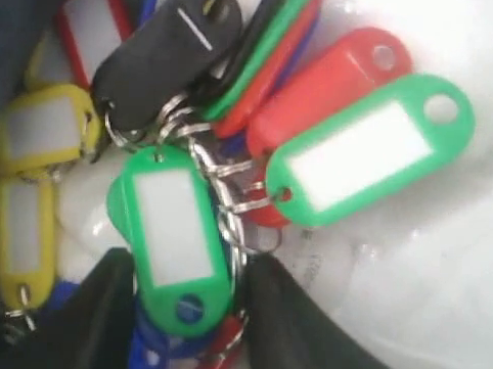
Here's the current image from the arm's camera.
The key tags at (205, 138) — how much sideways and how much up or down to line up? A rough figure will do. right 0.00 m and up 0.03 m
